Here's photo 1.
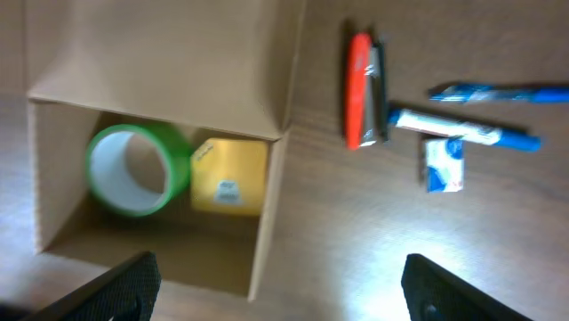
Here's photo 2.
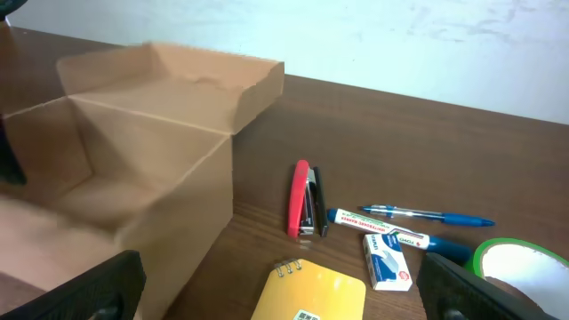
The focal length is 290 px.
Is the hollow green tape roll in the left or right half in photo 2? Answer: right
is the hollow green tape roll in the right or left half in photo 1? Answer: left
